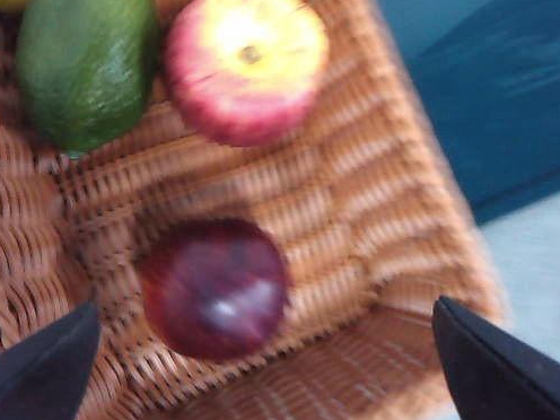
Q: If the hand keeps moving straight where it points, how far until the fingertips are level with the green fruit located at x=85, y=55?
A) 19.8 cm
B) 10.7 cm
A: B
Q: If the hand keeps moving straight where it points, how far until the fingertips are level with the plum located at x=217, y=286?
A) 3.7 cm
B) 6.2 cm
A: B
Q: If the hand keeps moving straight where it points, how far until the fingertips are level with the red-yellow apple located at x=246, y=60?
A) 6.3 cm
B) 10.9 cm
C) 18.9 cm
A: B
Q: If the hand keeps moving straight where it points, how far until the fingertips are level with the wicker basket located at x=373, y=203?
A) 4.3 cm
B) 6.2 cm
C) 9.0 cm
D) 13.0 cm
A: D
Q: Relative to the gripper, how far over to the left or right is the wicker basket located at x=373, y=203?
A) left by 5.1 cm
B) right by 5.1 cm
A: B
Q: Along the gripper's own up/down axis, how far is the green fruit located at x=85, y=55 from the gripper's pointing line?
A) up by 5.0 cm
B) down by 5.0 cm
A: A
Q: right shift needed to reach the plum located at x=217, y=286?
A) No
B) Yes
A: A
